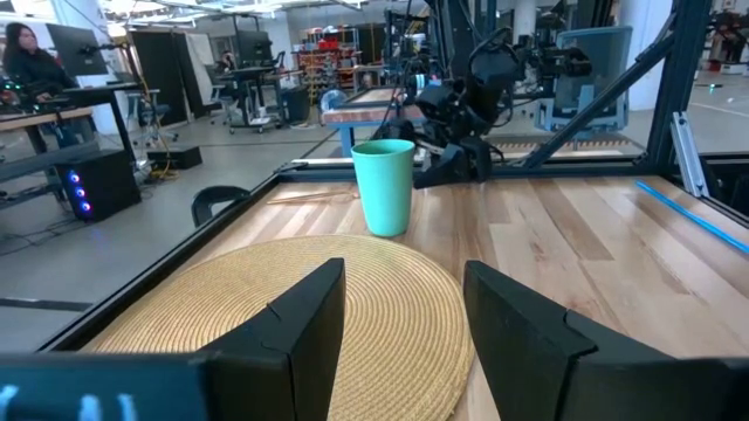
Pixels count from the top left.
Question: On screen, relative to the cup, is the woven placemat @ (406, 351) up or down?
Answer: down

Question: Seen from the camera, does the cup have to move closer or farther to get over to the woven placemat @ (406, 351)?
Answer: closer

